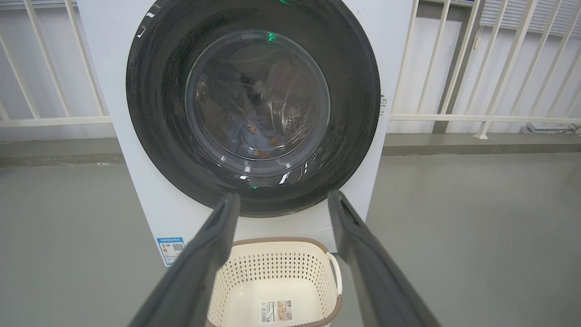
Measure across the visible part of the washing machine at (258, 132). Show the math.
True size ≈ 55.5 cm
Endpoints: (116, 132), (385, 132)
Size in pixels = 385 - 116 = 269 px
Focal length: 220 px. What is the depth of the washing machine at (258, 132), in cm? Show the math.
Distance = focal length * true size / size in pixels = 220 * 55.5 / 269 = 45.4 cm
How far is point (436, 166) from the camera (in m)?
1.20
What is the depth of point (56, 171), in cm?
109.3
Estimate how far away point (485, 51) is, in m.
1.29
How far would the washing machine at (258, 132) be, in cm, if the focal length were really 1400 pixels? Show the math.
Distance = focal length * true size / size in pixels = 1400 * 55.5 / 269 = 288.8 cm
